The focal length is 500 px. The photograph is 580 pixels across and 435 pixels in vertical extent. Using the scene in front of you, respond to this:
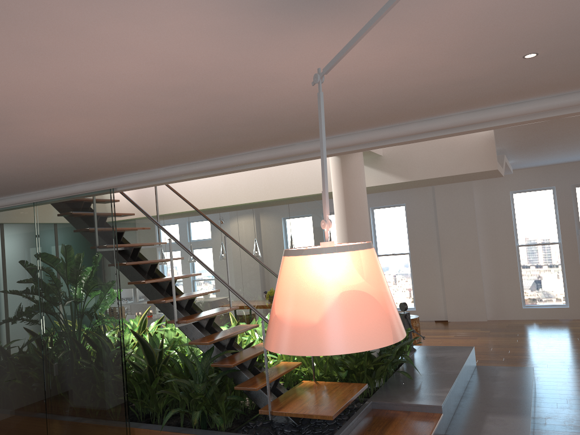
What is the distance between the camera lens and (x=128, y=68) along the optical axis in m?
1.68

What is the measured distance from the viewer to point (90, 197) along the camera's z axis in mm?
4110

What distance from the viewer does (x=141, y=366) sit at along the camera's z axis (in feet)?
15.4

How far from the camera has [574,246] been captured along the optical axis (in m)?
8.72

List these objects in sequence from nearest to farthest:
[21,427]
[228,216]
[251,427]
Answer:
[251,427], [21,427], [228,216]

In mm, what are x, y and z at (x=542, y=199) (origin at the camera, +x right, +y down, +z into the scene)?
(4550, -332, 9057)

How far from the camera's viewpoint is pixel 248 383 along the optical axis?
3.84 meters

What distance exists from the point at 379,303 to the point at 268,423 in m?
3.10

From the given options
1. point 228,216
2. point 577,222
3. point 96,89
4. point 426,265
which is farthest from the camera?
point 426,265

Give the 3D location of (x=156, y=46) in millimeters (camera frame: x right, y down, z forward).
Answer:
(-405, -518, 1524)

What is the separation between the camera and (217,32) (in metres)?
1.46

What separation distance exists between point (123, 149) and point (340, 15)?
186 cm

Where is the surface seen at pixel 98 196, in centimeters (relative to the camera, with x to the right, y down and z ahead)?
(-155, -17, 407)

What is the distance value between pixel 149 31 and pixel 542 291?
923cm

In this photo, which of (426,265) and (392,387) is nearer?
(392,387)

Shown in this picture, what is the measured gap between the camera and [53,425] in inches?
169

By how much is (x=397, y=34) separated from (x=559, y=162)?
26.8ft

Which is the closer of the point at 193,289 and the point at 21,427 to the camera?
the point at 21,427

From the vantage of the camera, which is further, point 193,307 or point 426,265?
point 426,265

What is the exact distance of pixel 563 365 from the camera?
5.98 m

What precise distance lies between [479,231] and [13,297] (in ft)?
25.6

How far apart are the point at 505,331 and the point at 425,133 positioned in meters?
6.34

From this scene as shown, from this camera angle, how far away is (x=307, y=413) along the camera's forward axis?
3509mm
